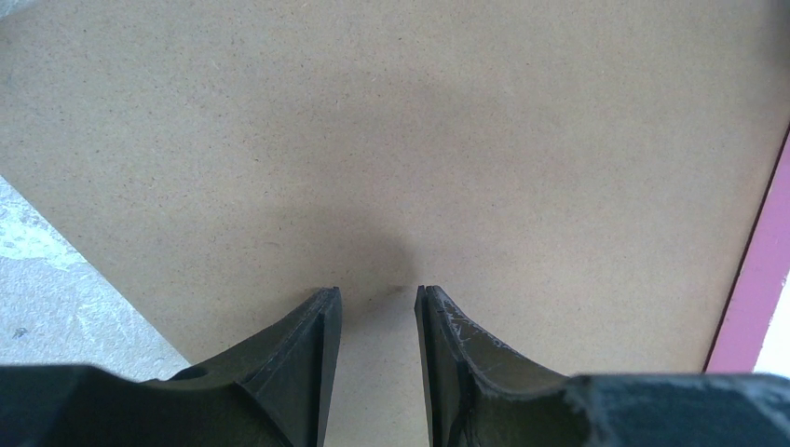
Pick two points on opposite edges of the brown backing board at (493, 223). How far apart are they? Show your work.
True size ≈ 30.7 cm
Opposite edges: (52, 223), (751, 223)
Size in pixels = 751 − 52 = 699 px
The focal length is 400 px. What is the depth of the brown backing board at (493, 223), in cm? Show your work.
Depth = focal length × true size / size in pixels = 400 × 30.7 / 699 = 17.6 cm
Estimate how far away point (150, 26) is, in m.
0.12
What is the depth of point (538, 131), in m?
0.16
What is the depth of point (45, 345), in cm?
13.0
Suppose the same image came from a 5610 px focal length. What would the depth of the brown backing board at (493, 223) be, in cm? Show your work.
Depth = focal length × true size / size in pixels = 5610 × 30.7 / 699 = 246.4 cm
